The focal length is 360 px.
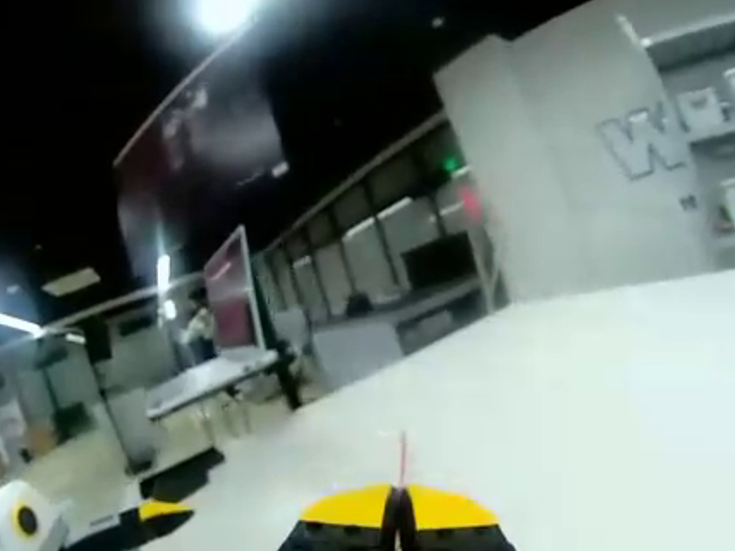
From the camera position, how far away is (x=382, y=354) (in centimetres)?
242.8

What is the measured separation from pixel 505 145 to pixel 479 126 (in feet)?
0.93

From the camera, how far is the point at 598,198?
221.6 cm

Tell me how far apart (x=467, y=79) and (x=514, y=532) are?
10.252 feet

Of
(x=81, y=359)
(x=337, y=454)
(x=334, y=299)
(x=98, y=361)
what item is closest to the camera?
(x=337, y=454)

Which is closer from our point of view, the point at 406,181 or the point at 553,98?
the point at 553,98

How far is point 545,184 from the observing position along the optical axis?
92.71 inches

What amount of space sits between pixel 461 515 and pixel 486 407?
402 millimetres

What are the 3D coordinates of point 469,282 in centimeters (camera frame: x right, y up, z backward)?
(78.3, -4.5, -273.1)

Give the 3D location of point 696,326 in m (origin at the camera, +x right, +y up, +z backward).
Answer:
(0.509, -0.061, -0.391)

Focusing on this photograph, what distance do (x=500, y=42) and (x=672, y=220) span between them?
187.1 centimetres

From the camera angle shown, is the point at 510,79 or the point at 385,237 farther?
the point at 385,237

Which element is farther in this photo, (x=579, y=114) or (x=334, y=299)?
(x=334, y=299)

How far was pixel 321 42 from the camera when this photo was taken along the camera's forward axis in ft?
7.67

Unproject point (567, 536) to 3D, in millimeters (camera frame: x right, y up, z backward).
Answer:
(134, -172, -170)

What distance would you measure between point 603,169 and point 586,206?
0.32 m

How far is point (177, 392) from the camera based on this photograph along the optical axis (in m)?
0.59

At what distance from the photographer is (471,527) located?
0.07 m

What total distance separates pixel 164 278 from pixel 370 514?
504.9 centimetres

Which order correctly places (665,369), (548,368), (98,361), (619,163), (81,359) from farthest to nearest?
1. (81,359)
2. (98,361)
3. (619,163)
4. (548,368)
5. (665,369)

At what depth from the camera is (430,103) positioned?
340.1 centimetres

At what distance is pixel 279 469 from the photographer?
43.4cm

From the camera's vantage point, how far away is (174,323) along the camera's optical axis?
4.34m
